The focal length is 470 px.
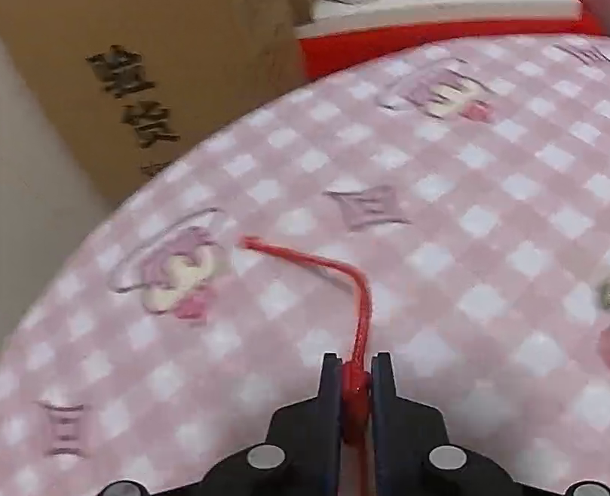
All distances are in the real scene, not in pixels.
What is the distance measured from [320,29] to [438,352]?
1032mm

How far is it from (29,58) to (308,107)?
74.1 centimetres

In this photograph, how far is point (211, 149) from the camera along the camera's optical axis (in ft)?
0.73

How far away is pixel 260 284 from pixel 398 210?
0.188 ft

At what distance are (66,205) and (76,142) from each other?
0.14 metres

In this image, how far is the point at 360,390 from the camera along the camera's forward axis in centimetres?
11.5

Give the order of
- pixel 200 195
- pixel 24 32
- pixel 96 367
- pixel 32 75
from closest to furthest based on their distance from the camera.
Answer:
pixel 96 367
pixel 200 195
pixel 24 32
pixel 32 75

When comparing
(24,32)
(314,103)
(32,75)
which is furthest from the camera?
(32,75)

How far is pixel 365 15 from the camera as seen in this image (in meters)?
0.98

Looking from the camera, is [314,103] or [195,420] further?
[314,103]

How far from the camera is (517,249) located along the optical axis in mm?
146

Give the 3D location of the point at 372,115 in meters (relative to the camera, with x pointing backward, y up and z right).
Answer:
(-0.208, 0.061, 0.031)

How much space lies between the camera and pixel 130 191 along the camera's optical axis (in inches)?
37.61

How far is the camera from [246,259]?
17.4cm

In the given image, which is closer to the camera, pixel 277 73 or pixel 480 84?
pixel 480 84

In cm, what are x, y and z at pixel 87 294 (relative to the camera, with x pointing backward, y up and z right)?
(-18.5, -2.0, -9.4)

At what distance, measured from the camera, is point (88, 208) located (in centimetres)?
96.4

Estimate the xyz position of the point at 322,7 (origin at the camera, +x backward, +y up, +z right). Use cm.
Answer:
(-103.3, 58.7, 3.0)

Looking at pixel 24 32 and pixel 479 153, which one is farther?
pixel 24 32

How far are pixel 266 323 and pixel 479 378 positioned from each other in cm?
7.1

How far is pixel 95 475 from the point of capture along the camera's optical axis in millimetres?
133

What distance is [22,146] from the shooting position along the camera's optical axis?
2.520 ft

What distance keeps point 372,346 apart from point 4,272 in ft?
2.68
